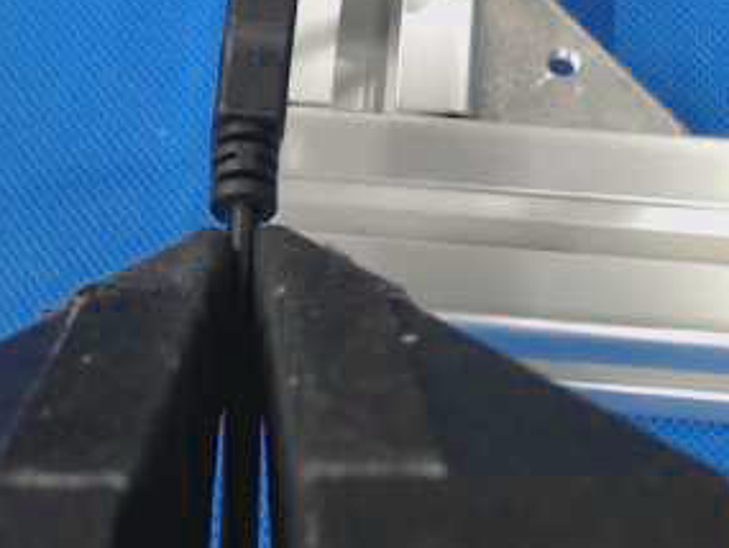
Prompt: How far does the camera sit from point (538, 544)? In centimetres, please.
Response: ~7.8 cm

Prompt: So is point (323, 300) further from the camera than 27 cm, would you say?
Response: no

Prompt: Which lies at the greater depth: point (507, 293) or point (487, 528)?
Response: point (507, 293)

